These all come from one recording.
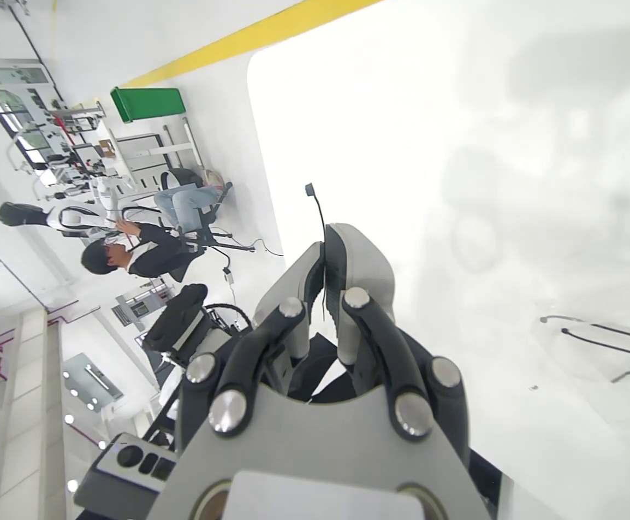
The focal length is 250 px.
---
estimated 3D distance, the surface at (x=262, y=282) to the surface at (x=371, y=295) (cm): 272.2
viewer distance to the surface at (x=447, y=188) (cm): 24.1
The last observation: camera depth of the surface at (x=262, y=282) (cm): 274.6
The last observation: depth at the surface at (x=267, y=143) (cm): 42.9
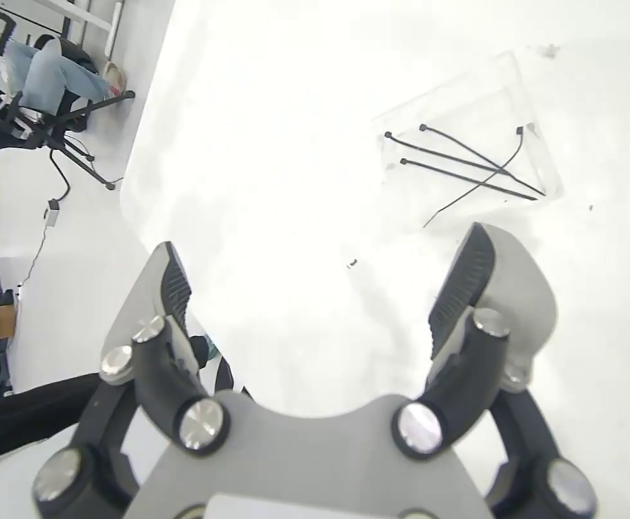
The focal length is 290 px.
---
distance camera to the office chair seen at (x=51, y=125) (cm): 157.0
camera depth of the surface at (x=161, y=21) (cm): 157.2
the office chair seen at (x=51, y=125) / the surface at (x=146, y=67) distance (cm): 65.0
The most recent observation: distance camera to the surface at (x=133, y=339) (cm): 8.5
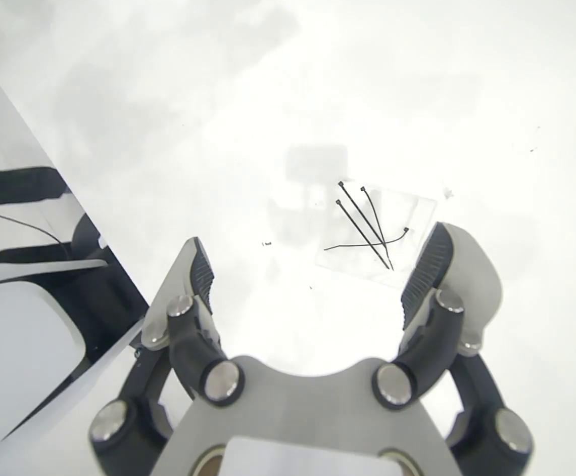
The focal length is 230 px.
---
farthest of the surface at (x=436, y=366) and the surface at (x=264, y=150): surface at (x=264, y=150)
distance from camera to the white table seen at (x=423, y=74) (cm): 19.0
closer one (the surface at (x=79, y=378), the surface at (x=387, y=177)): surface at (x=387, y=177)
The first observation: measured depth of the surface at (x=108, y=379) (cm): 576.3
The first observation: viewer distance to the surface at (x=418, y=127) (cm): 23.0
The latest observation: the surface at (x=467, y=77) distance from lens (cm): 18.2
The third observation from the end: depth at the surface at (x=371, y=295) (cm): 9.8
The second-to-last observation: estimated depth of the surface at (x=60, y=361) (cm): 270.4
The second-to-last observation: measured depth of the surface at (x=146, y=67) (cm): 169.1
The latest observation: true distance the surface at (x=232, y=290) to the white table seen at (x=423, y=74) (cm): 32.1
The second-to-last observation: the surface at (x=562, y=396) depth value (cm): 19.1
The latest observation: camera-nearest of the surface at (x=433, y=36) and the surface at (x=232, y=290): surface at (x=433, y=36)
